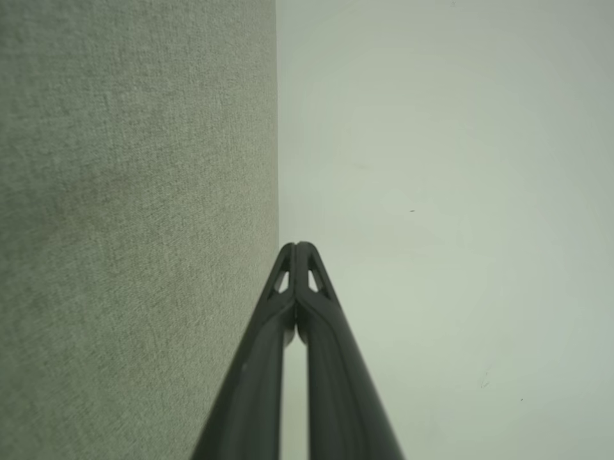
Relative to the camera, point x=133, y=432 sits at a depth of 14.1 centimetres.
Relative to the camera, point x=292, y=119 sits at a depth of 52.9 centimetres.
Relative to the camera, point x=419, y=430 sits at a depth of 71.7 centimetres.
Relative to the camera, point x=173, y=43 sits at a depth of 13.8 centimetres.
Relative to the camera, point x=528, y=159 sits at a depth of 52.5 centimetres.
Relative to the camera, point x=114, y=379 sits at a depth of 12.6 centimetres.
